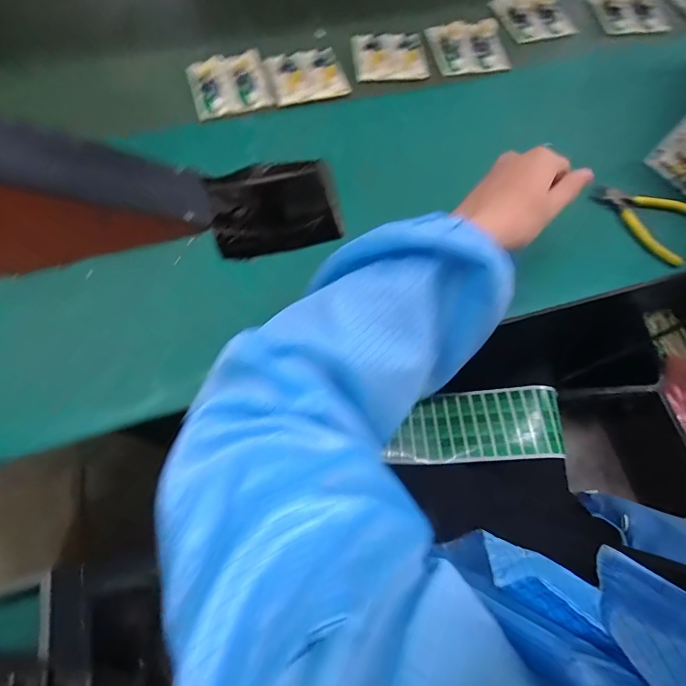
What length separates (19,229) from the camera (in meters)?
0.348

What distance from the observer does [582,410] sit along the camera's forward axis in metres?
1.064

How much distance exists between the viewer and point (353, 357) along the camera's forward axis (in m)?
0.263

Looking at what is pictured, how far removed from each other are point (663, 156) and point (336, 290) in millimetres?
468

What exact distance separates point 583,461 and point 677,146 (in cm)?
87.5

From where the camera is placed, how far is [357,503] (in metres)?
0.171

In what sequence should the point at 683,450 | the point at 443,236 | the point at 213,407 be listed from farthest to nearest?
the point at 683,450 → the point at 443,236 → the point at 213,407

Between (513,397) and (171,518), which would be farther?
(513,397)

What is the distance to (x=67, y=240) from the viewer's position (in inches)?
14.75

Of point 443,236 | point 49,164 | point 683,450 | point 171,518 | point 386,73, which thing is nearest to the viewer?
point 171,518

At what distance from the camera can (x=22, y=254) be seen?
1.204ft

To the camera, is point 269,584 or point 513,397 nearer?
point 269,584

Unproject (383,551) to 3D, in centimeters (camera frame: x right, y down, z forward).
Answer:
(1.5, 7.6, 14.1)

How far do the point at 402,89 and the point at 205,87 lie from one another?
10.39 inches

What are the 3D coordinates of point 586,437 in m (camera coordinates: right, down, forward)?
(0.675, 0.263, 1.076)

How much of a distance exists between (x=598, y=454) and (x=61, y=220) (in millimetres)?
1265

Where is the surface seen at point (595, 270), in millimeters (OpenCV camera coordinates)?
(303, -87, 466)

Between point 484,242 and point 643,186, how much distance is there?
0.334 metres

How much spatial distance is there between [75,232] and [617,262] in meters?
0.581

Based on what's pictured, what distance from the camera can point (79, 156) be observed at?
35.5cm

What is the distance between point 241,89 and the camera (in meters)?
0.514

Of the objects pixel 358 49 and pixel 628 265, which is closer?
pixel 628 265

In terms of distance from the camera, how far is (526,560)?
8.40 inches
